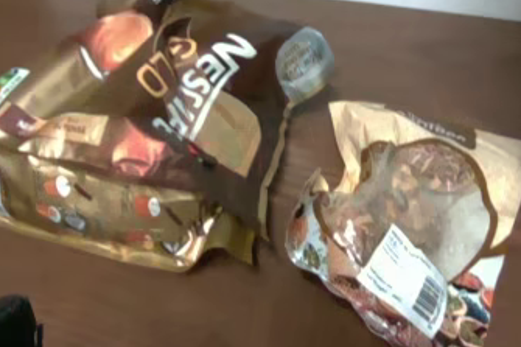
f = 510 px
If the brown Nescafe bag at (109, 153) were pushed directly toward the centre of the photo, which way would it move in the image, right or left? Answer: Right
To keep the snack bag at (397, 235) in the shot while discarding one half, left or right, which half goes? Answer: Left
